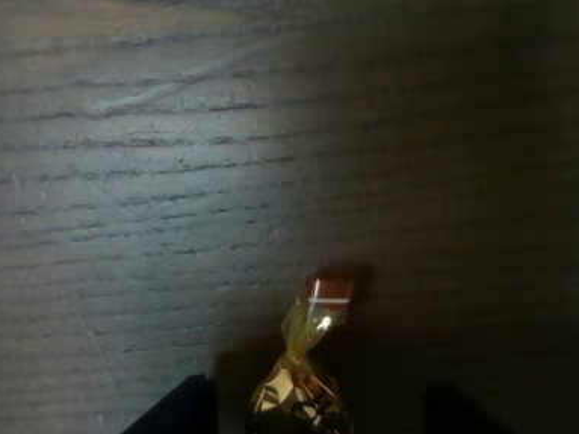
[request] What's the range from the camera to the surface at (11, 96) (centimeters)? Leave out the unit.
[reply] 9.6
[request] the depth at the surface at (219, 229) (centimeters)? Leave out the unit.
[reply] 9.7
[request] What's the camera's distance to the surface at (439, 316) (centimeters)? Leave out the unit.
[reply] 9.6
[request] Please tell me the depth of the surface at (387, 291) as seen from the camera. Give it in centimeters. Leave out the unit.
[reply] 9.6
[request] depth of the surface at (522, 147)
Give it in centimeters. Leave out the unit.
[reply] 9.0
[request] Distance from the surface at (522, 147) to the surface at (219, 229) (centimeters)? Leave out the unit.
[reply] 5.9
[request] I'd like the distance from the camera to the surface at (466, 298). Give it in centimeters. Leave out the unit.
[reply] 9.5
[request] i need the depth for the surface at (360, 377)
Give it in centimeters. Leave out the unit.
[reply] 9.8
